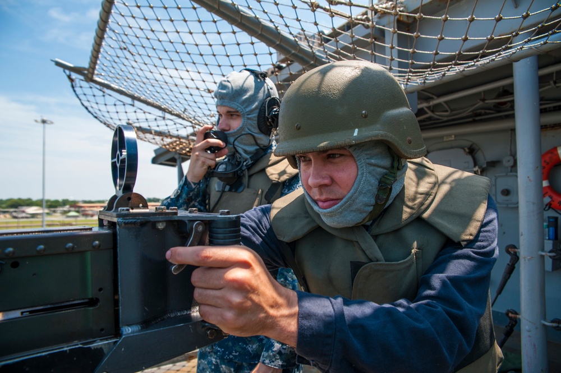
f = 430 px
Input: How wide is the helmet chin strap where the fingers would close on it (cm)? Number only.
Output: 2.7
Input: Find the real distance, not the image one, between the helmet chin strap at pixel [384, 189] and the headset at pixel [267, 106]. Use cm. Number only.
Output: 58.2
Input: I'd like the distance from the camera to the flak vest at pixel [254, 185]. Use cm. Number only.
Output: 125.1
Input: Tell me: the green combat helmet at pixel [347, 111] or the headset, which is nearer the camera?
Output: green combat helmet
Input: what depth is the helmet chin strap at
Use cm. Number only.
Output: 81.4
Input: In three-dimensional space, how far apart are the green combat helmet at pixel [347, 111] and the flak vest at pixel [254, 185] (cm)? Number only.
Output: 50.0
